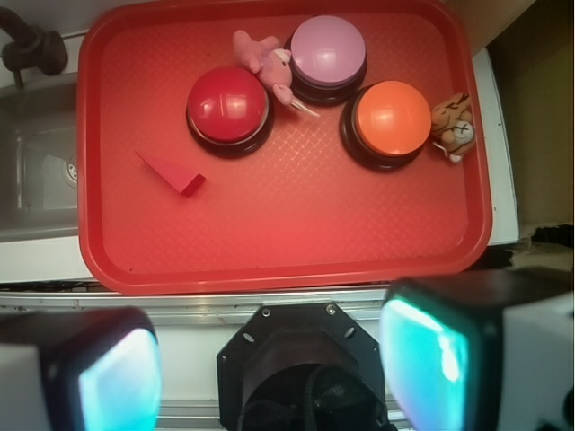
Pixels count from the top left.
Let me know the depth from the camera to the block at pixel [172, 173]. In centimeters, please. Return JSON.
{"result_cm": 27.7}
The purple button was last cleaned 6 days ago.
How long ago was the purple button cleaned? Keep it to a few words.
6 days ago
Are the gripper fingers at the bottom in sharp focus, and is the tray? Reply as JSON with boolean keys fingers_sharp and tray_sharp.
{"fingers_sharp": false, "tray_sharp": true}
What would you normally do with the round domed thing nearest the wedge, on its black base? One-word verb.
Press
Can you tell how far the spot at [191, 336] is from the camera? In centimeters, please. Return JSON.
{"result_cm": 29.4}
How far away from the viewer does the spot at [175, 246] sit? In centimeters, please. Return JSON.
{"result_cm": 29.5}
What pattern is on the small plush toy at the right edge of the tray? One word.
Stripes
